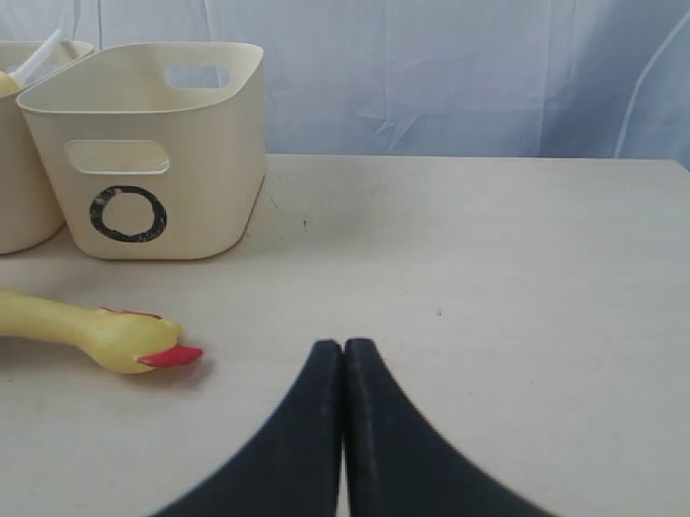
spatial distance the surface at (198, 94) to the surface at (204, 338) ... 34.7 cm.
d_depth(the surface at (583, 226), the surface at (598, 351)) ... 14.8 cm.
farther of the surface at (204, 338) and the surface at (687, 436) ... The surface at (204, 338).
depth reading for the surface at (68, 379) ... 36.9 cm.
